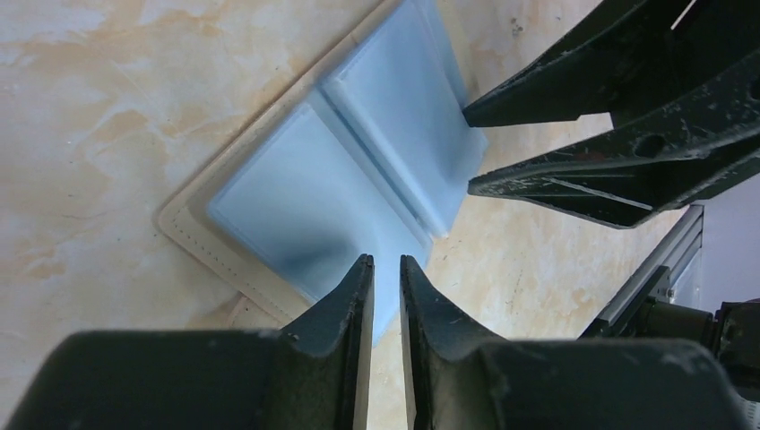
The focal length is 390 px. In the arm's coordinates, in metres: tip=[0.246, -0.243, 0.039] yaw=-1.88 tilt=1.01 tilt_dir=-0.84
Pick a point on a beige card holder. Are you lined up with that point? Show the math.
Beige card holder: at (185, 224)
Where the gripper would land if lowered straight down: (344, 255)
Gap right in the picture ≈ -0.064 m
Gap up in the picture ≈ 0.017 m
Picture right, in the arm's axes = (cos(yaw), sin(yaw)) = (cos(-1.88), sin(-1.88)) = (-0.304, -0.953)
Picture up, in the arm's axes = (-sin(yaw), cos(yaw)) = (0.953, -0.304)
Move = gap right * picture right + gap up * picture up = -0.064 * (-0.304, -0.953) + 0.017 * (0.953, -0.304) = (0.036, 0.056) m
New position = tip + move = (0.246, -0.243) + (0.036, 0.056) = (0.282, -0.187) m
Length of the move = sqrt(0.036^2 + 0.056^2) = 0.067 m
Lined up (within 0.02 m)? 0.067 >= 0.02, so no
